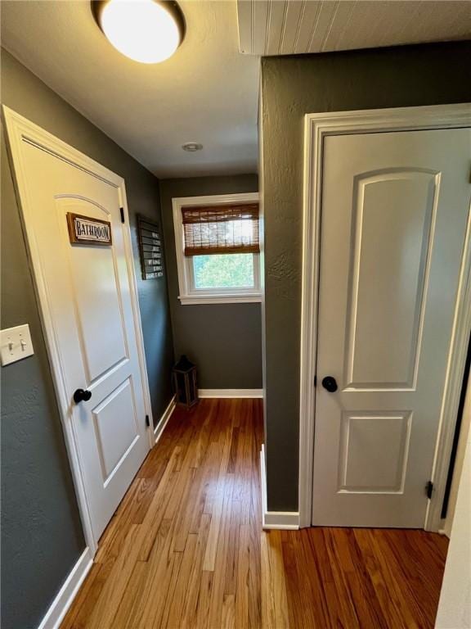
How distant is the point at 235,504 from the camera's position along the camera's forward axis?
1.61 meters

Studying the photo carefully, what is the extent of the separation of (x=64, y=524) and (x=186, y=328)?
1811 millimetres

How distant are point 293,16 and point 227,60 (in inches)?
13.1

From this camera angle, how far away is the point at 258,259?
8.46 feet

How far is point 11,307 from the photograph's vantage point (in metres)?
0.95

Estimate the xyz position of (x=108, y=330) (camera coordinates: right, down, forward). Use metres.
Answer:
(-0.79, 0.10, 1.56)

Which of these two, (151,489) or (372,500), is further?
(151,489)

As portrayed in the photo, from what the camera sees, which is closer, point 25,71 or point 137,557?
point 25,71

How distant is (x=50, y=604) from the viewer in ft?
3.52

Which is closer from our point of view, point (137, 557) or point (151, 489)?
point (137, 557)

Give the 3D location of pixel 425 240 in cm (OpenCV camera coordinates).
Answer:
(83, -32, 110)

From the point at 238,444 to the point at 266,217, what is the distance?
1851 millimetres

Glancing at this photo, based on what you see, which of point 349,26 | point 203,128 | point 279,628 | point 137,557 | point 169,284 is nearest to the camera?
point 349,26

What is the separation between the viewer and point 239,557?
131 cm

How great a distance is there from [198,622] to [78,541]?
68 cm

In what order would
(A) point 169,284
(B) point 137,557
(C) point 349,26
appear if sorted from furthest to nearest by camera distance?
(A) point 169,284 > (B) point 137,557 > (C) point 349,26

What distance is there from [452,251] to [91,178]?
6.15ft

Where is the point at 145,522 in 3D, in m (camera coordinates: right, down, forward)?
(-0.54, 1.25, 1.52)

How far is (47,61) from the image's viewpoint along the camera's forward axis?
3.35 feet

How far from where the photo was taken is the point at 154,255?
2.29 m

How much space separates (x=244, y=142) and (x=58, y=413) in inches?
79.1

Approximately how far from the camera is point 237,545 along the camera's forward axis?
1365 millimetres

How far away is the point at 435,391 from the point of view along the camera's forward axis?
1.23 meters
